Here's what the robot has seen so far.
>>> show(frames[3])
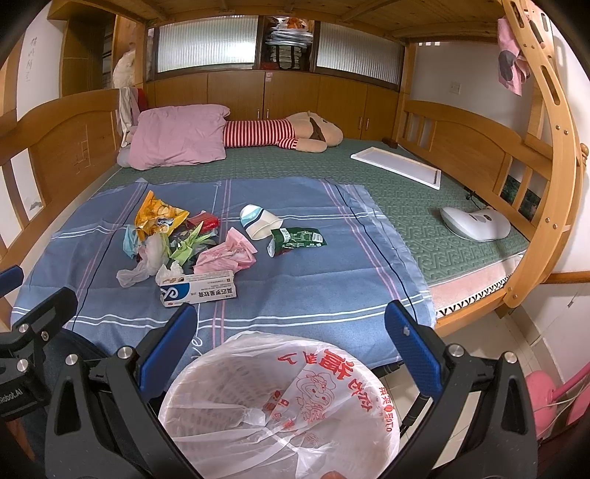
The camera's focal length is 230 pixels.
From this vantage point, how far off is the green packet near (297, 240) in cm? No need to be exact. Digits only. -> 48
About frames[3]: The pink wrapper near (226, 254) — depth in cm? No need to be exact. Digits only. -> 41
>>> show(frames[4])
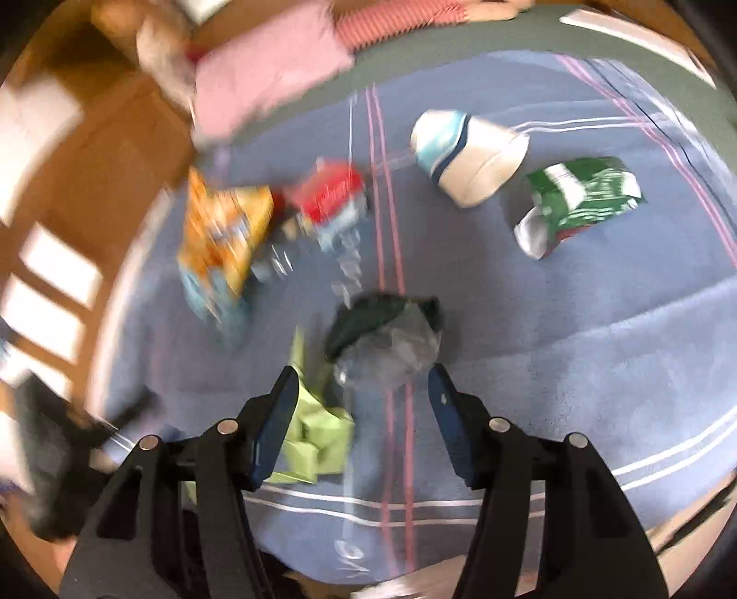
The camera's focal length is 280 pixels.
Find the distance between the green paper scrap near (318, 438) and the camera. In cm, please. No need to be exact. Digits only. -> 16
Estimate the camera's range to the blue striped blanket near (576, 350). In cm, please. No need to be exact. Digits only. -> 13
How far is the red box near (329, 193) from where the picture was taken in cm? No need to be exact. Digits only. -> 22
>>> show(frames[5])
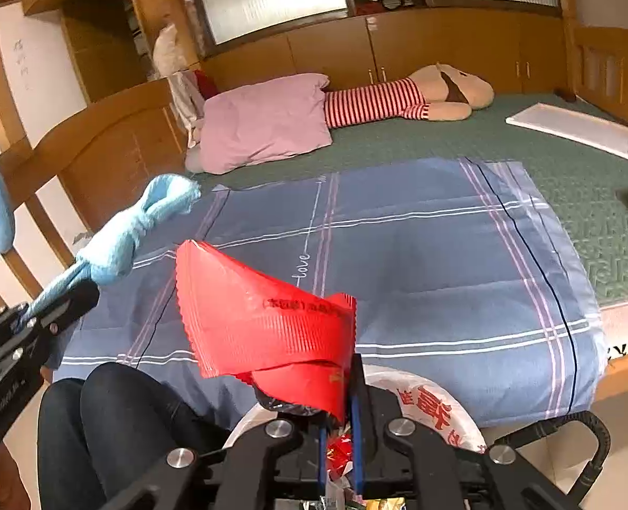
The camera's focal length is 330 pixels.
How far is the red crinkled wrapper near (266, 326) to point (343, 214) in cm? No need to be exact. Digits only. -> 62
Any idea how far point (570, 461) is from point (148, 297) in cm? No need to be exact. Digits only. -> 99
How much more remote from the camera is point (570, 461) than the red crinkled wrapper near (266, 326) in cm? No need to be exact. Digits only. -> 32
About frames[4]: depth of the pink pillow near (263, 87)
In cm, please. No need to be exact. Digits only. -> 58
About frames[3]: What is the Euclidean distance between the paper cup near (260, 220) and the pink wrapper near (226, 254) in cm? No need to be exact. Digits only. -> 15
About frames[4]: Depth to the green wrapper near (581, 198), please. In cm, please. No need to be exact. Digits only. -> 13
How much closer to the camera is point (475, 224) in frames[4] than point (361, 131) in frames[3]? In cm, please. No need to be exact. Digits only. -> 138
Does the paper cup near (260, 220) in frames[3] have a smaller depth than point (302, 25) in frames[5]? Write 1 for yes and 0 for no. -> 1
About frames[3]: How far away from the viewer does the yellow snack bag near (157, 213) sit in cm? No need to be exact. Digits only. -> 44
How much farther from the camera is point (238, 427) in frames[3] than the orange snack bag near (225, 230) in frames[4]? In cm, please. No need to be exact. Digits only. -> 8
